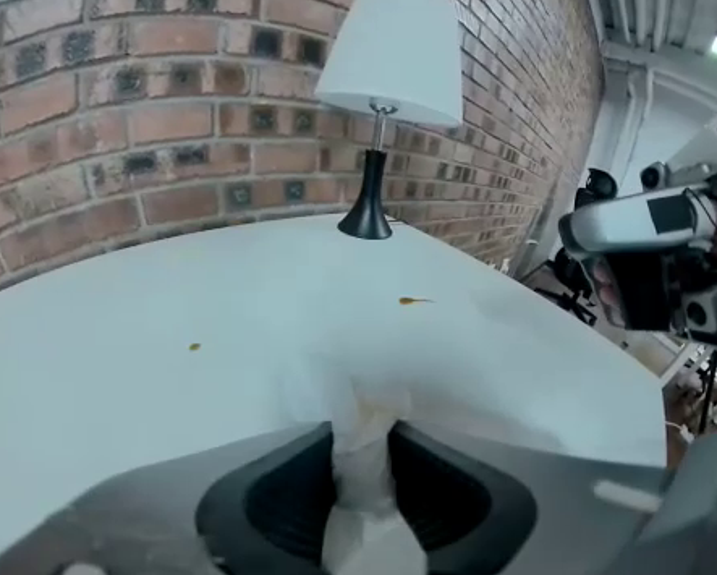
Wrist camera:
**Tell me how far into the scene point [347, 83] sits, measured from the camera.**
Somewhere near 23.9 centimeters.

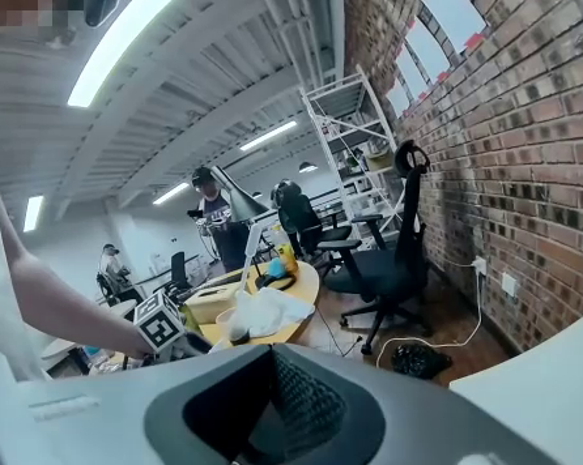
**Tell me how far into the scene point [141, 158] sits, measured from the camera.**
Somewhere near 338.9 centimeters.

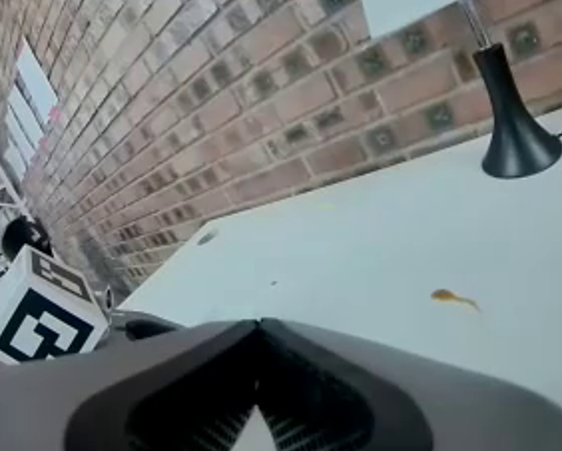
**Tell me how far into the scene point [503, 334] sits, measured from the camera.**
Somewhere near 17.3 centimeters.

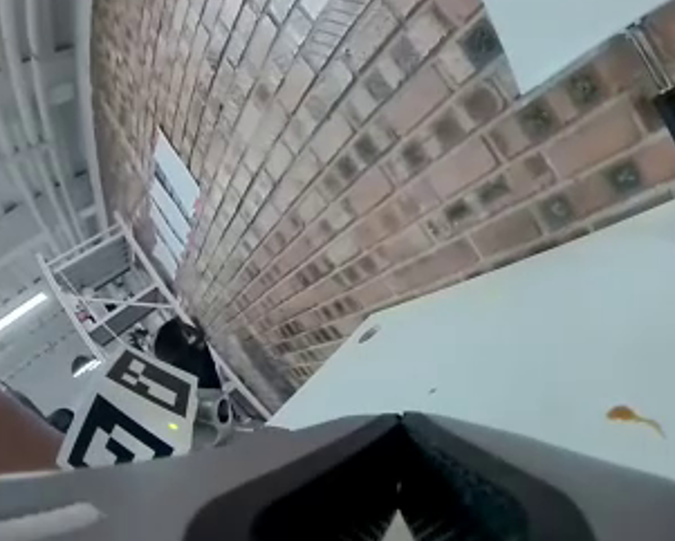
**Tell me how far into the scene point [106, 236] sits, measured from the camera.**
Somewhere near 220.3 centimeters.

